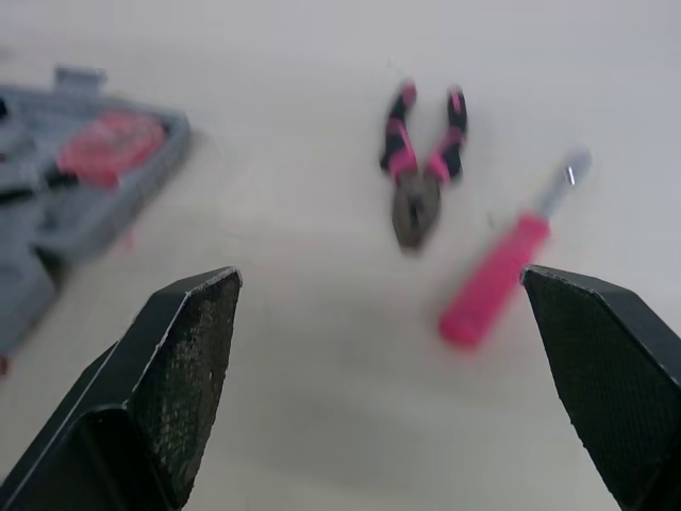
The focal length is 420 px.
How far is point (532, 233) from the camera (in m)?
0.224
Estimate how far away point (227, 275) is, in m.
0.093
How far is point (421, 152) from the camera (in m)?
0.273
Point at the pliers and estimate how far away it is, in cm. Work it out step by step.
Pixel: (417, 188)
Opposite edges: (380, 160), (461, 171)
Size in pixels = sqrt((461 - 380)**2 + (171 - 160)**2) = 82 px
Real size ~ 5.1 cm
Depth = focal length * real size / size in pixels = 420 * 5.1 / 82 = 26.1 cm
